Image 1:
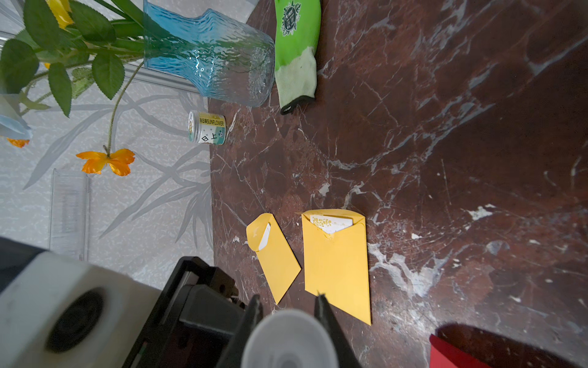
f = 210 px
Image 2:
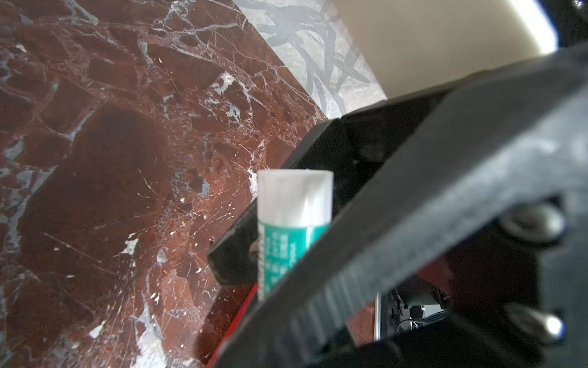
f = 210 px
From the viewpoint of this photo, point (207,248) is 193 mm away.
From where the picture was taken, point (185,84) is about 250 mm away.
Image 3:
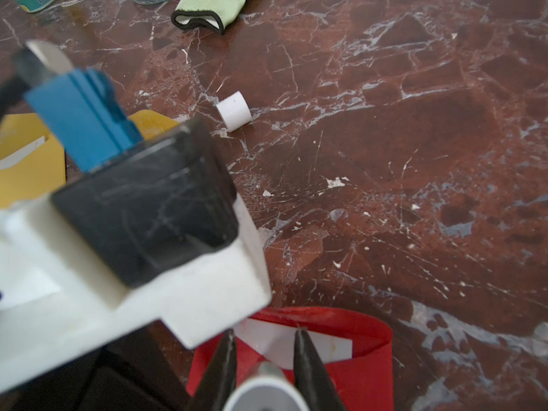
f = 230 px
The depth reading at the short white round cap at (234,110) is 186 mm.
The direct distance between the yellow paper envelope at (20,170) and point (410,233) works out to 359 mm.
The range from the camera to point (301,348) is 82 mm.
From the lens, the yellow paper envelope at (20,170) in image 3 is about 226 mm away.
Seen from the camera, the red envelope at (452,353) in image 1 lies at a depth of 155 mm.
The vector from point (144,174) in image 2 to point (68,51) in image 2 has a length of 119 mm.
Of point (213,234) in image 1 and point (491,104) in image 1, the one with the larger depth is point (213,234) in image 1.
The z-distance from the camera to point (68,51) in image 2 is 180 mm.
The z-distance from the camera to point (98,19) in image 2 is 209 mm.
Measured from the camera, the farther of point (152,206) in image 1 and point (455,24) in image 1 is point (152,206) in image 1.
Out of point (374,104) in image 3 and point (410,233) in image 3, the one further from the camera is point (374,104) in image 3.
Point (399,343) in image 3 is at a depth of 128 mm.
